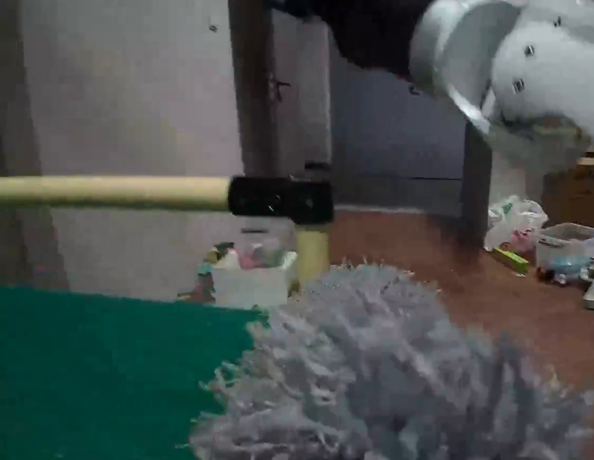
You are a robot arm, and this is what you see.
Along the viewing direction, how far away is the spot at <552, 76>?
0.27 m
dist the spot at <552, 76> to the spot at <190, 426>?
0.29 m
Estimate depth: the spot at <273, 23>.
3.50 m
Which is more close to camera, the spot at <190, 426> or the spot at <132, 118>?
the spot at <190, 426>
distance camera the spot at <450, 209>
4.56 m
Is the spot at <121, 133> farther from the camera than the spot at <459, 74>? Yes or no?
yes
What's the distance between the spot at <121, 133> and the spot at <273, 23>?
1.58 m
